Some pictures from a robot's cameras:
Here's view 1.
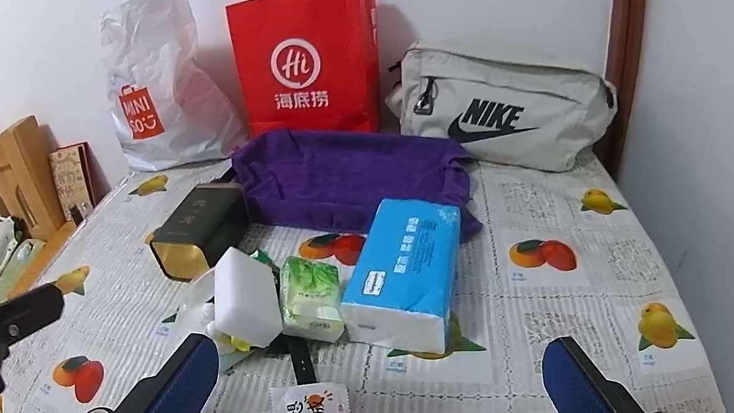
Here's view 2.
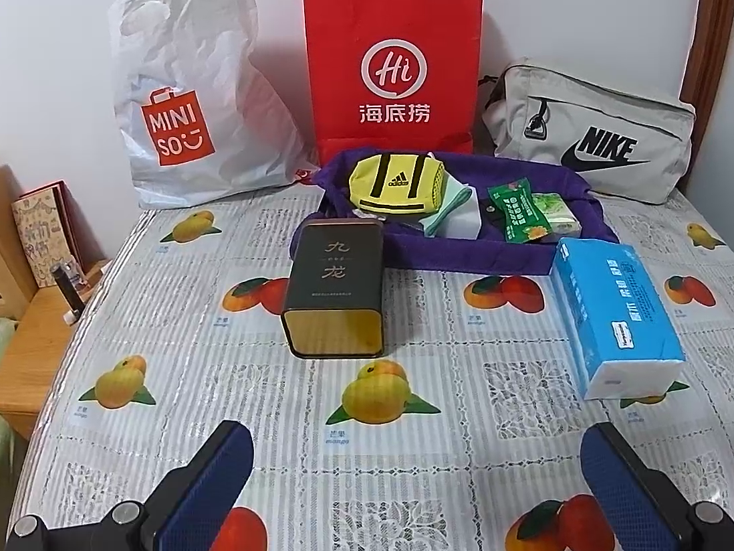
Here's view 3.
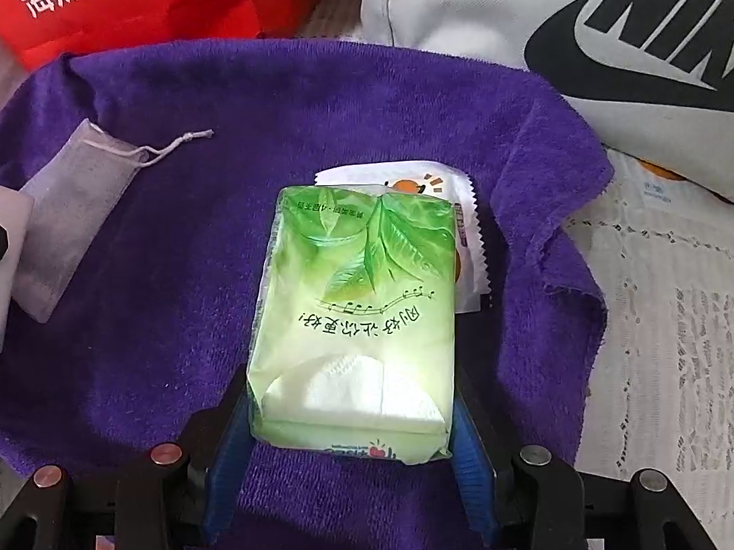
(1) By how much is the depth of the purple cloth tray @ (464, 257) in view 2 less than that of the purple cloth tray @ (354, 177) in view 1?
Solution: 5.9 inches
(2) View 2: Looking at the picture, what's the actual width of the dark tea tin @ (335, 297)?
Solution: Roughly 3.1 inches
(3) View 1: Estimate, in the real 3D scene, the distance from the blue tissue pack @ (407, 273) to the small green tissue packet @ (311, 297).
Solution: Roughly 3.4 inches
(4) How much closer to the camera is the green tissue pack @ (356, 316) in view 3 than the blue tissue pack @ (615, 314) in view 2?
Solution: 8.2 inches
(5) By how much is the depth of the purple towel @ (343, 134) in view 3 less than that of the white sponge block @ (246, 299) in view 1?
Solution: 4.4 inches
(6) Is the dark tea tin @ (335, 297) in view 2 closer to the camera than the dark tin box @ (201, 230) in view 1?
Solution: Yes
